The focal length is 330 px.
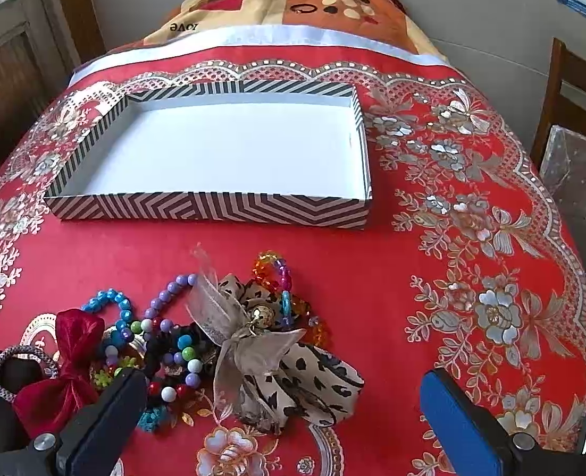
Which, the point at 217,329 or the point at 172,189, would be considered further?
the point at 172,189

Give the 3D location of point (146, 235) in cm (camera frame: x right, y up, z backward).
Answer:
(-13.5, 0.5, -28.2)

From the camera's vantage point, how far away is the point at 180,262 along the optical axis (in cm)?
26.2

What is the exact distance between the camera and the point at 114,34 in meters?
0.716

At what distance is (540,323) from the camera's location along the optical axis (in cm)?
22.1

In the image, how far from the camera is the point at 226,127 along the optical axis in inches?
15.31

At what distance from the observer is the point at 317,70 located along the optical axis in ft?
1.476

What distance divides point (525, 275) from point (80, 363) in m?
0.379

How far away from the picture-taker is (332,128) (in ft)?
1.256

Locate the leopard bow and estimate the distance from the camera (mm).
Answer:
(296,380), 151 mm

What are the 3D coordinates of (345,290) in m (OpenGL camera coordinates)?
(0.040, -0.039, -0.244)

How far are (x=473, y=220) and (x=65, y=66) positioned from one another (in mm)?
967

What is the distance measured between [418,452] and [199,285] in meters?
0.181

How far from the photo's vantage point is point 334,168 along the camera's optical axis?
1.095 feet

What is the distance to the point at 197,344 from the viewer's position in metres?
0.202

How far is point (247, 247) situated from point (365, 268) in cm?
9.8

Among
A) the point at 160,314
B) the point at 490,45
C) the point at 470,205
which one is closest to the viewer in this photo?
the point at 160,314

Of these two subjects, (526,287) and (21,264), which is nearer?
(526,287)
